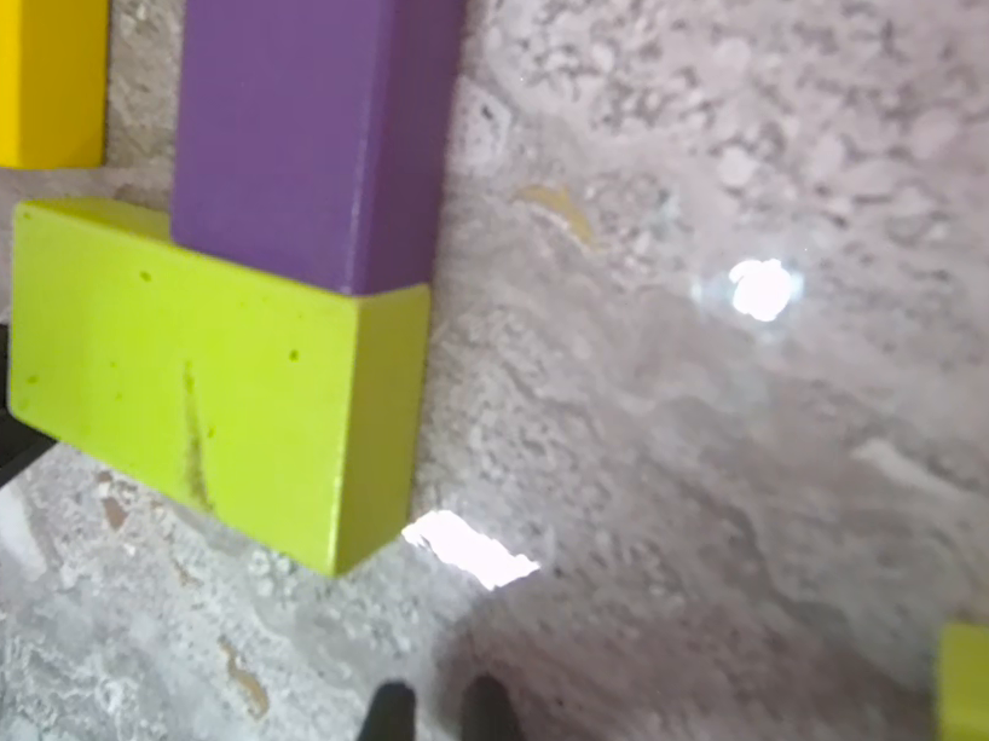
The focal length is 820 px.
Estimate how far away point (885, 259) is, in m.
0.07
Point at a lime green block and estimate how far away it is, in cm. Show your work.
Location: (239, 383)
Opposite edges: (176, 500), (240, 266)
Size in pixels = √((240 − 176)² + (500 − 266)²) = 243 px
Physical size ≈ 3.0 cm
Distance from the camera = focal length × physical size ÷ size in pixels = 820 × 3.0 ÷ 243 = 10.1 cm
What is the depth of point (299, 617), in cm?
11.3
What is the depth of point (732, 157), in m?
0.08
